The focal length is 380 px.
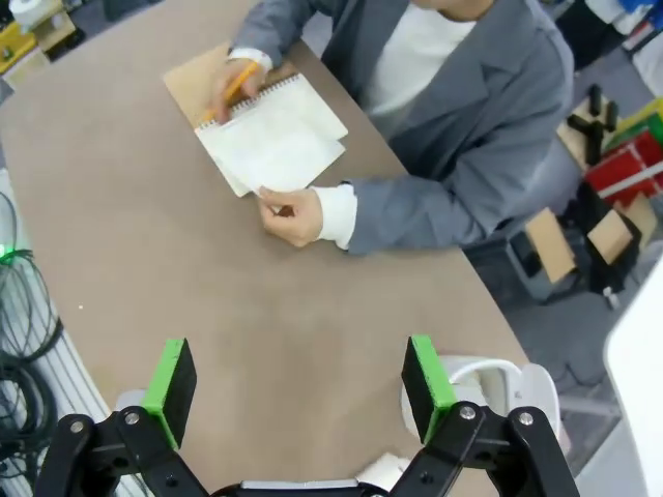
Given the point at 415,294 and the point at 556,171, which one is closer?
the point at 415,294

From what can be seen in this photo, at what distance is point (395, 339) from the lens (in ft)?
1.780

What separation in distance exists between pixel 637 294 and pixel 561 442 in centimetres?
39.6

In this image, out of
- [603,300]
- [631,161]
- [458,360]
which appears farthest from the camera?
[603,300]

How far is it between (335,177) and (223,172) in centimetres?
17.2

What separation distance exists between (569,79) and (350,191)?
1.129ft

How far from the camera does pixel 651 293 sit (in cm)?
66.1

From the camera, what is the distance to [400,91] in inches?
22.70

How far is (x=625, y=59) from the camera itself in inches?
88.66

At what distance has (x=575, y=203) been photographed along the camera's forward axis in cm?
126.5

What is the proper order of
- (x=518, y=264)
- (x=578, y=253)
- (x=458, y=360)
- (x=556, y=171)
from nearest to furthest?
1. (x=458, y=360)
2. (x=518, y=264)
3. (x=578, y=253)
4. (x=556, y=171)

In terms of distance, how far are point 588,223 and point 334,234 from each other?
3.963ft

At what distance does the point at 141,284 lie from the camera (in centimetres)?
49.9

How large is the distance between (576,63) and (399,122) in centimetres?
142.2

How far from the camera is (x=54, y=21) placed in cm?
121.3

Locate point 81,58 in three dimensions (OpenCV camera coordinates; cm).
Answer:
(-49.3, -39.1, 54.6)

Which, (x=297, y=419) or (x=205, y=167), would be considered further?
(x=205, y=167)

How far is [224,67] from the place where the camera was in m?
0.512

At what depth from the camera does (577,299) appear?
161.6cm

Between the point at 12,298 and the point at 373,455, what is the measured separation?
2.478ft

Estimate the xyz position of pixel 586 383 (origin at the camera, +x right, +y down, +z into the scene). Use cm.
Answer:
(129.2, 64.0, 153.4)

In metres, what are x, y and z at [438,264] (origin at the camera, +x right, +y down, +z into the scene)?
(0.166, 0.011, 0.575)

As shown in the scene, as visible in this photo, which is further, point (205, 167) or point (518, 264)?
point (518, 264)
